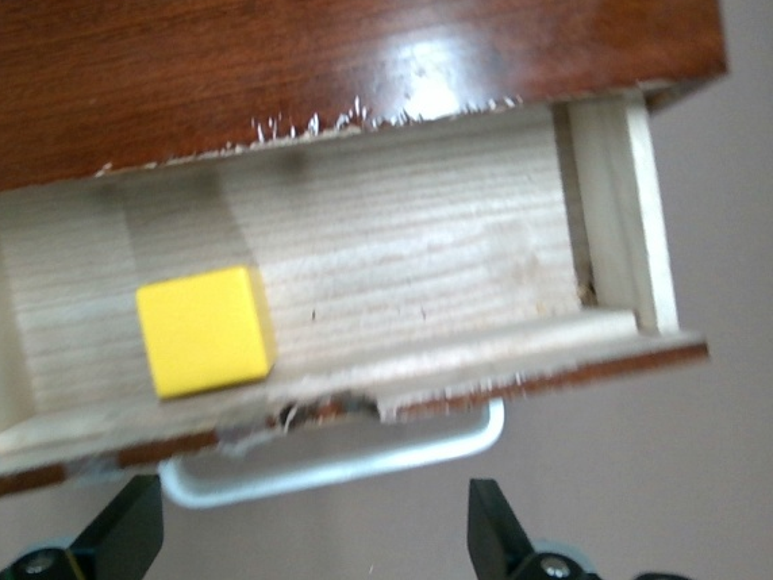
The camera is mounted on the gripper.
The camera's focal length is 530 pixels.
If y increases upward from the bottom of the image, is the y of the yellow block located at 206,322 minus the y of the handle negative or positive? Positive.
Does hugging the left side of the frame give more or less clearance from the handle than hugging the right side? Less.
